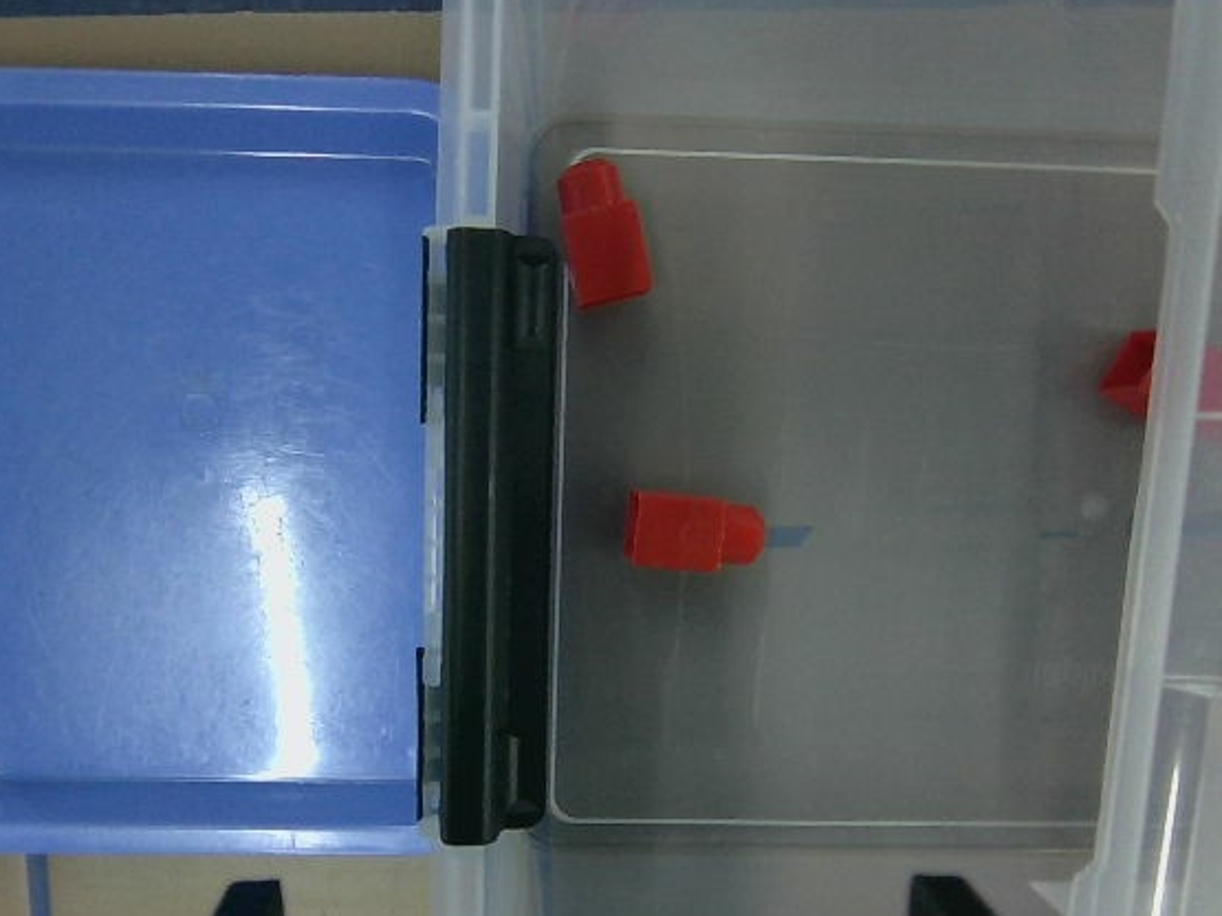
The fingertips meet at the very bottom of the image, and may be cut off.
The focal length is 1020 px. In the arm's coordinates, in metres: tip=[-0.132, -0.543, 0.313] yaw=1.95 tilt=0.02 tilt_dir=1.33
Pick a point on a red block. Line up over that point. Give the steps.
Red block: at (685, 533)
Spot straight below the gripper: (554, 653)
Error right in the picture ~ 0.061 m
Error up in the picture ~ 0.019 m
Picture right, in the arm's axes = (cos(yaw), sin(yaw)) = (cos(1.95), sin(1.95)) = (-0.370, 0.929)
Picture up, in the arm's axes = (-sin(yaw), cos(yaw)) = (-0.929, -0.370)
Move = error right * picture right + error up * picture up = 0.061 * (-0.370, 0.929) + 0.019 * (-0.929, -0.370) = (-0.040, 0.050) m
Target = tip + move = (-0.132, -0.543) + (-0.040, 0.050) = (-0.172, -0.493) m
Distance to move = sqrt((-0.040)**2 + 0.050**2) = 0.064 m
Lined up already (within 0.02 m)? 0.064 >= 0.02, so no
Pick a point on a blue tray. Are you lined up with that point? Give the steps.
Blue tray: at (144, 280)
Spot straight below the gripper: (554, 653)
Error right in the picture ~ -0.172 m
Error up in the picture ~ 0.129 m
Picture right, in the arm's axes = (cos(yaw), sin(yaw)) = (cos(1.95), sin(1.95)) = (-0.370, 0.929)
Picture up, in the arm's axes = (-sin(yaw), cos(yaw)) = (-0.929, -0.370)
Move = error right * picture right + error up * picture up = -0.172 * (-0.370, 0.929) + 0.129 * (-0.929, -0.370) = (-0.056, -0.208) m
Target = tip + move = (-0.132, -0.543) + (-0.056, -0.208) = (-0.188, -0.751) m
Distance to move = sqrt((-0.056)**2 + (-0.208)**2) = 0.215 m
Lined up (within 0.02 m)? 0.215 >= 0.02, so no
